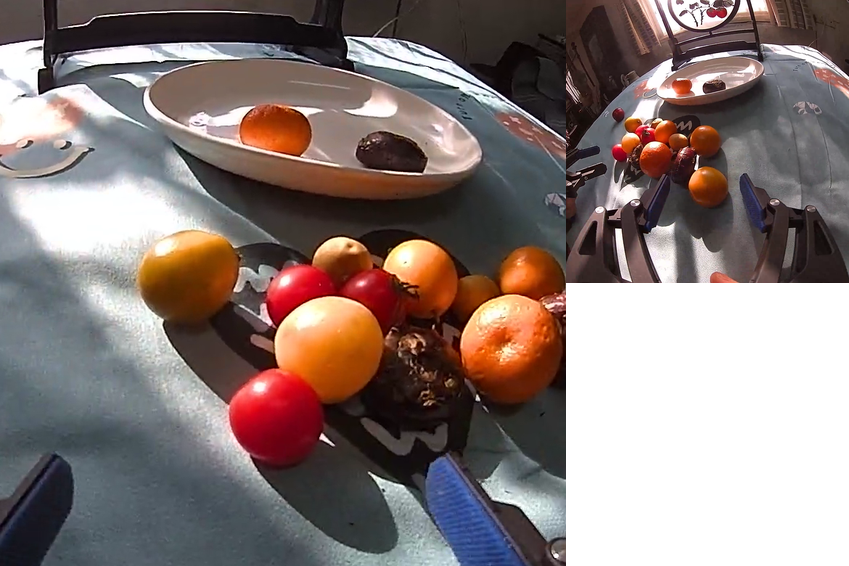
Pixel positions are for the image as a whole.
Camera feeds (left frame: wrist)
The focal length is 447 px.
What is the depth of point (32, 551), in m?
0.080
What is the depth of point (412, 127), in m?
0.358
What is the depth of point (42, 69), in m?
0.372
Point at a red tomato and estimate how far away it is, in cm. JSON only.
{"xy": [275, 414], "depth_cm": 13.7}
